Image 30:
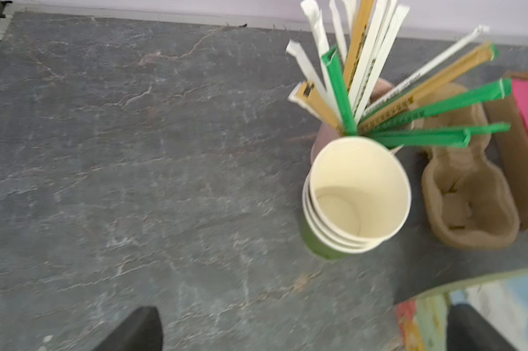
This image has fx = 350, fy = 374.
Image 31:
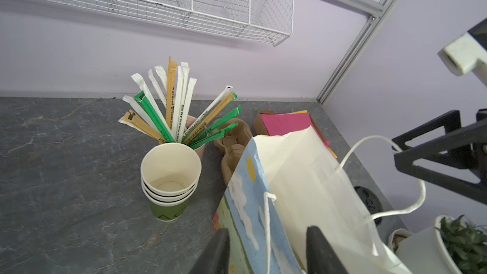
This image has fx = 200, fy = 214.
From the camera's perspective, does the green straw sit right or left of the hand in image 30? right
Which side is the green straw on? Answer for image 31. left
